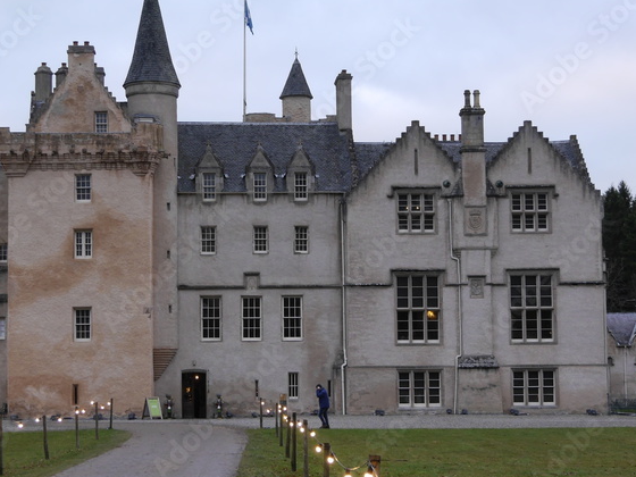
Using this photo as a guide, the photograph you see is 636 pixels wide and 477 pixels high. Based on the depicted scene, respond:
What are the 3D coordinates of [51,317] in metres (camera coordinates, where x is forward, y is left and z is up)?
(48.33, 11.71, -3.47)

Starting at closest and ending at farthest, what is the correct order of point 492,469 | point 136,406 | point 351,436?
point 492,469 < point 351,436 < point 136,406

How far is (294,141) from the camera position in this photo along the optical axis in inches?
2149

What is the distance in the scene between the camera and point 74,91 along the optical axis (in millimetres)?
49994

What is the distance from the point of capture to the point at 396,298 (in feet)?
170

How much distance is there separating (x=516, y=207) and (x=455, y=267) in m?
4.13

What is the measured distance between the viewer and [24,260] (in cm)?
4852

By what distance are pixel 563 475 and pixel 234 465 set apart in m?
7.41

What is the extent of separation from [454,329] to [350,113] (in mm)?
12339

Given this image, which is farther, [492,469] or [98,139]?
[98,139]

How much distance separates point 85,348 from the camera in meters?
48.3

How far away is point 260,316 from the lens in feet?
169

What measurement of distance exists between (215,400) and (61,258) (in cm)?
954

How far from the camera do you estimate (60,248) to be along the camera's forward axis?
48753 millimetres

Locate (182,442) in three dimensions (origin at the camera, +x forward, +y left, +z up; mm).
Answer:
(32830, 4046, -6077)

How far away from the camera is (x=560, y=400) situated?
5176 cm

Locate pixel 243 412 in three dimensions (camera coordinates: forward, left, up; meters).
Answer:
(50.89, 3.43, -8.03)

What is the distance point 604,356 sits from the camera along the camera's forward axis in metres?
52.1

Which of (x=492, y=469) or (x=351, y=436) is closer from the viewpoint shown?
(x=492, y=469)

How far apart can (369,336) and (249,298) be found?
587cm

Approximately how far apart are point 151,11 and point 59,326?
1558cm

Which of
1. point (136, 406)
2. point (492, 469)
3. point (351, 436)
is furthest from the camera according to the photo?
point (136, 406)
